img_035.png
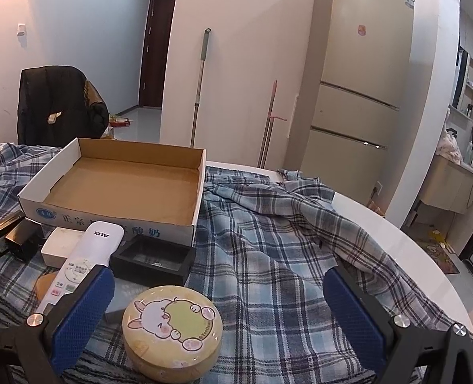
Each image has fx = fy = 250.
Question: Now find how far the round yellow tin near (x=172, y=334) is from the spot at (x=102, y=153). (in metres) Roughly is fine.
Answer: 0.36 m or so.

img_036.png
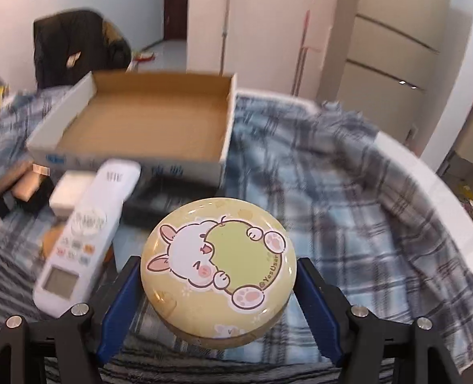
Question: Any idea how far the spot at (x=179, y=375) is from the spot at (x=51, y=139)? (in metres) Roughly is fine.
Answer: The distance is about 0.31 m.

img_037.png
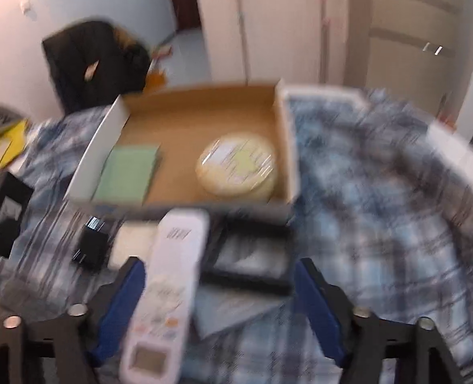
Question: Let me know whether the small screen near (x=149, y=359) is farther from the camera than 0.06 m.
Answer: yes

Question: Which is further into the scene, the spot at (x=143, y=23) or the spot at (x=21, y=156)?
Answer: My answer is the spot at (x=143, y=23).

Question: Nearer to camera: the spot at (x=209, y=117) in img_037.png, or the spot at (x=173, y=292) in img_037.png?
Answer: I'd say the spot at (x=173, y=292) in img_037.png.

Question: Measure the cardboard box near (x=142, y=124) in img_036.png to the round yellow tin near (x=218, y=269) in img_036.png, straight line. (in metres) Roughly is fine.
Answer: Just about 0.27 m.

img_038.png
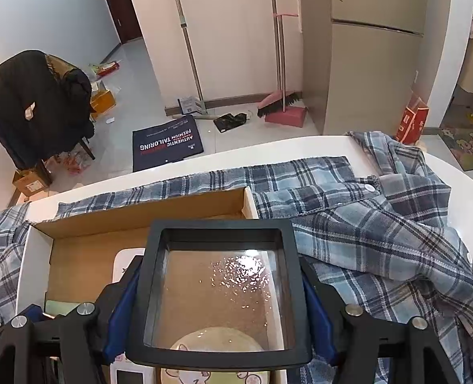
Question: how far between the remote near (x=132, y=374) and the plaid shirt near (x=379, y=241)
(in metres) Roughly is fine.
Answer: It comes to 0.23 m.

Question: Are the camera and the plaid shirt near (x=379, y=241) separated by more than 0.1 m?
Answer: yes

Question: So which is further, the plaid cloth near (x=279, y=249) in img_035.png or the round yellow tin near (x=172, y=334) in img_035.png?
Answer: My answer is the plaid cloth.

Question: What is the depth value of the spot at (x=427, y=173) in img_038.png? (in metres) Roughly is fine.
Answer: 0.22 m, roughly.

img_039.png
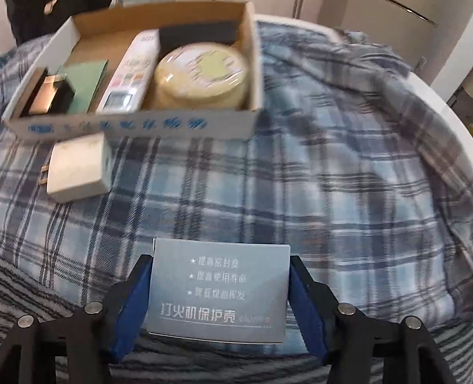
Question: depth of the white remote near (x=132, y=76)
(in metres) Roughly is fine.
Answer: Depth: 0.20 m.

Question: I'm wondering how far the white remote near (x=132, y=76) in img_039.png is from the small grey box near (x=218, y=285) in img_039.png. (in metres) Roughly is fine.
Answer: Roughly 0.20 m.

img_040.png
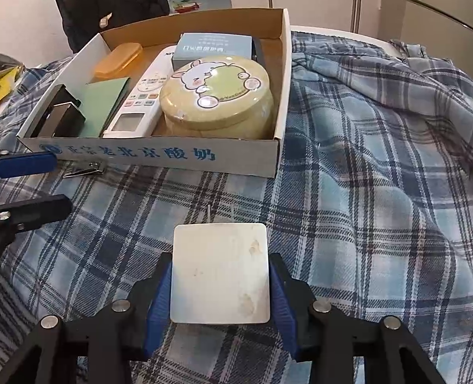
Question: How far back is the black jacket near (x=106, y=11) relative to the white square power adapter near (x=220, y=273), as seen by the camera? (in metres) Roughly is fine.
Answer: Estimated 0.85 m.

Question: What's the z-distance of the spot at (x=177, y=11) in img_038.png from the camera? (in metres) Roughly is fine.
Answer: It's 1.08 m away.

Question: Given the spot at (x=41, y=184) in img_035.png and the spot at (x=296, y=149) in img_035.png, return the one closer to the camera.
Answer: The spot at (x=41, y=184) in img_035.png is the nearer one.

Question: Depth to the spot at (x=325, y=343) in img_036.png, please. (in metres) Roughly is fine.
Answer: I'd say 0.07 m.

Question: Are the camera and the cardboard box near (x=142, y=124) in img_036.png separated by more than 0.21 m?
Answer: yes

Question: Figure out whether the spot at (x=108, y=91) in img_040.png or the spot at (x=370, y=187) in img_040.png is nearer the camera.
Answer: That would be the spot at (x=370, y=187) in img_040.png.

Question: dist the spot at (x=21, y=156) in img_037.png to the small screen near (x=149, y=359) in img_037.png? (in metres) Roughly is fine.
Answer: They're about 0.45 m apart.

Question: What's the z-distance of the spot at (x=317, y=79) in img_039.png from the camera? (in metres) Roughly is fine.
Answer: 0.25 m, roughly.

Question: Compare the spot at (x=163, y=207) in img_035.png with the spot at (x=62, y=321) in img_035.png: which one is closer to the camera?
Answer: Should be the spot at (x=62, y=321) in img_035.png.

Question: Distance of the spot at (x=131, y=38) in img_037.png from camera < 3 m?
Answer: yes

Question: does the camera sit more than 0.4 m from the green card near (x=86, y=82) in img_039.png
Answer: no

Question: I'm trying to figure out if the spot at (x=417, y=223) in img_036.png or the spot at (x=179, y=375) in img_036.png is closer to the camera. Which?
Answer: The nearer one is the spot at (x=179, y=375) in img_036.png.

